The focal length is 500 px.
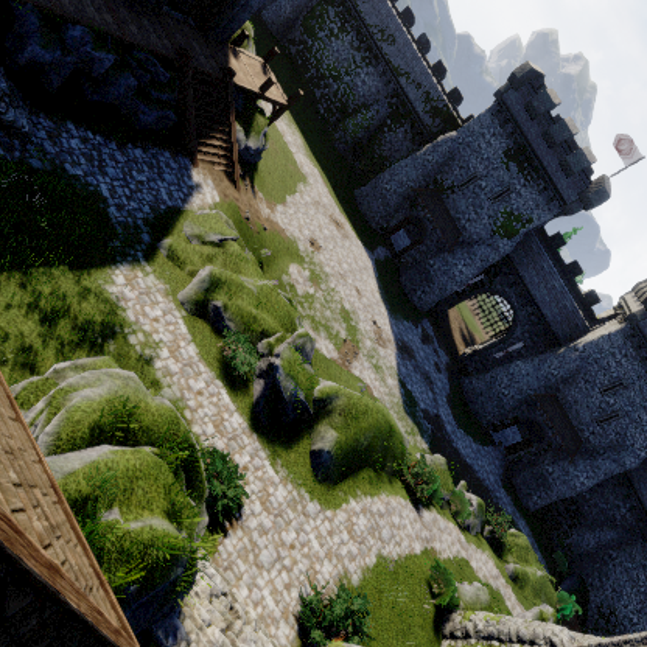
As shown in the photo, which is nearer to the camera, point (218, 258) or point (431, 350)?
point (218, 258)

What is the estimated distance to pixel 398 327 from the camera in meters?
37.9

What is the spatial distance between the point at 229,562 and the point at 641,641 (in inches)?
532

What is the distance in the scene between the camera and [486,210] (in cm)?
3991

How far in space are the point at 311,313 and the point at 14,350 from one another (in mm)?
17377

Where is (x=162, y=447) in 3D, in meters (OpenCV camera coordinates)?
(-3.69, 2.85, 11.71)

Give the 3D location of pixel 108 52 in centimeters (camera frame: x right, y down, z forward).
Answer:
(-752, -955, 1773)

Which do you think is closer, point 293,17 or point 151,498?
point 151,498

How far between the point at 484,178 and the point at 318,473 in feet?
100

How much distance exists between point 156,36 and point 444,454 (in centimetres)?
2912

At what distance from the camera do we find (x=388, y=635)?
54.3ft

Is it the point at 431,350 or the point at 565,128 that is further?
the point at 431,350

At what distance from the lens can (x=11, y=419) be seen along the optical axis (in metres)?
3.84

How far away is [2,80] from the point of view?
608 inches

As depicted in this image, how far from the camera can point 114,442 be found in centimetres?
1078

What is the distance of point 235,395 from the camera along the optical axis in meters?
17.2

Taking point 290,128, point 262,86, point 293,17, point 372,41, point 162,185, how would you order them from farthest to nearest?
1. point 293,17
2. point 372,41
3. point 290,128
4. point 262,86
5. point 162,185

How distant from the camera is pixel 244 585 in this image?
526 inches

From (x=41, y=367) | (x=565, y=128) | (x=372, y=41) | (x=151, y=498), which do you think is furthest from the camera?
(x=372, y=41)

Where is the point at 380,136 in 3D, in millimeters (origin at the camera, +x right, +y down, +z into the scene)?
(5383, -17475, 45984)

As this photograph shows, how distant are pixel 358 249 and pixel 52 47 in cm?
2523

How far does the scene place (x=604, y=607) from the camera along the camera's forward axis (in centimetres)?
3797

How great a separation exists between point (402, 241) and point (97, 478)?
143 ft
